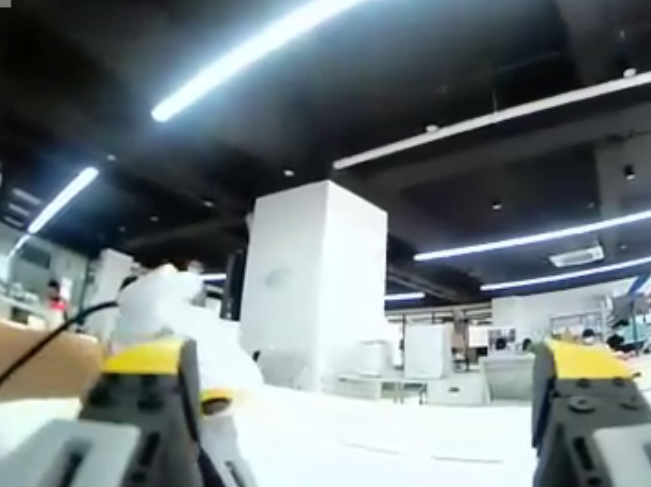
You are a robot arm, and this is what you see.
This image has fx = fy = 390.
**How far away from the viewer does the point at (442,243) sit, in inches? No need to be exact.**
201 in

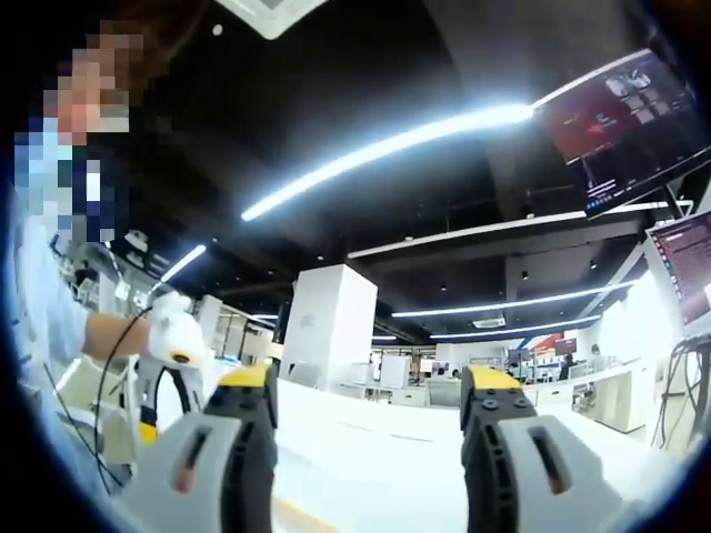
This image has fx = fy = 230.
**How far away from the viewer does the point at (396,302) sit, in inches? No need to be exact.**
200 in

